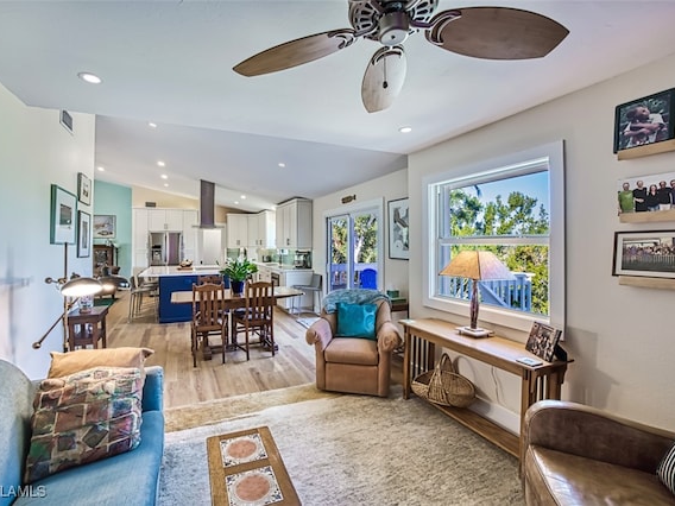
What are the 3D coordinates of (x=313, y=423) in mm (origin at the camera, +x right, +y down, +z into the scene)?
(-184, 1302, 2682)

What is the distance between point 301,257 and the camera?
764 cm

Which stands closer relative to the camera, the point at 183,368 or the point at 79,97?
the point at 79,97

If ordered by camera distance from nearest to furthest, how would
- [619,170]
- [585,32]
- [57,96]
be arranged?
[585,32] < [619,170] < [57,96]

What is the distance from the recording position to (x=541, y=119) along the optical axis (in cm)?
236

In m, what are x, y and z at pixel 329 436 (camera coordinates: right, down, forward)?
(-0.05, 1.31, 2.50)

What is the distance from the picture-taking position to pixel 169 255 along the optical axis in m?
10.1

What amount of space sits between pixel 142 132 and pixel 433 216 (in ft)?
13.9

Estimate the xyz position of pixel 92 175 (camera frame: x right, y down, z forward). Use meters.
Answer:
(-3.28, -1.04, 4.76)

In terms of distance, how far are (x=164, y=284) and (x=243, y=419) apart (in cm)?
426

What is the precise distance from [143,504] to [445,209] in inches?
120

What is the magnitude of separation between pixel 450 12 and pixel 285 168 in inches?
173

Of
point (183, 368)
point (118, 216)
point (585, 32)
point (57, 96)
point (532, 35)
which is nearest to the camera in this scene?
point (532, 35)

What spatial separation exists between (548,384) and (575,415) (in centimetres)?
53

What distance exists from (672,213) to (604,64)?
832 millimetres

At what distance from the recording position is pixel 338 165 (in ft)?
15.5

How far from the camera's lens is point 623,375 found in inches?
75.4

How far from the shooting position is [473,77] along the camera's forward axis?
1988mm

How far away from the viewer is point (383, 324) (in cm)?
341

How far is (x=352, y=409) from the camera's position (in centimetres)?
291

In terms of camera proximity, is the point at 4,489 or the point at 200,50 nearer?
the point at 4,489

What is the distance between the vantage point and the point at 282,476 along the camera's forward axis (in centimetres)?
208
